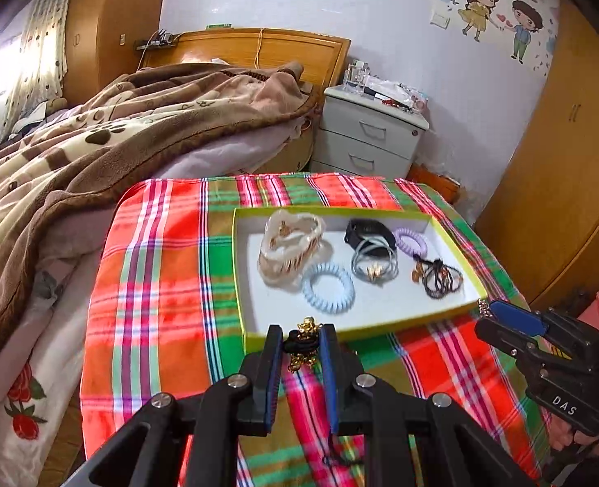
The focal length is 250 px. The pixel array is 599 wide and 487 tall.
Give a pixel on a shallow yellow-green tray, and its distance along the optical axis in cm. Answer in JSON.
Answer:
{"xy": [386, 327], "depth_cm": 20.0}

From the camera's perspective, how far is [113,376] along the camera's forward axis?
0.454ft

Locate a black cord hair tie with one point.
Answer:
(302,340)

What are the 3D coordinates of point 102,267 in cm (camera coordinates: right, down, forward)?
(-21.5, 2.1, 21.2)

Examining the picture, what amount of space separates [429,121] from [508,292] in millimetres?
1154

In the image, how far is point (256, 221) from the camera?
279 mm

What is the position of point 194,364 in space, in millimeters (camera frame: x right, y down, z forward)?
(-82, 92, 168)

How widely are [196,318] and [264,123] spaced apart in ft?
1.819

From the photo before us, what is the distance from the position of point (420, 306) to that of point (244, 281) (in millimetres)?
189

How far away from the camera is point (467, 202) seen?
126.6 centimetres

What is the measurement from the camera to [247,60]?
1.136 m

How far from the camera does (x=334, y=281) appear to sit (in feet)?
0.824

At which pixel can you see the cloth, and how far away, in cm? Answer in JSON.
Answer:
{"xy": [160, 296], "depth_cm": 20.3}

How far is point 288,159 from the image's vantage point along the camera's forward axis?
85.2cm

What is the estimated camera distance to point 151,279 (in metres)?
0.214

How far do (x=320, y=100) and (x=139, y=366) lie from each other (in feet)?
3.287

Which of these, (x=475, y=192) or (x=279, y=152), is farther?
(x=475, y=192)

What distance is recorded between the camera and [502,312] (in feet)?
0.517

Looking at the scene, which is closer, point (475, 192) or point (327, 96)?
point (327, 96)

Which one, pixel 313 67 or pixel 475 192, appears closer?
pixel 313 67
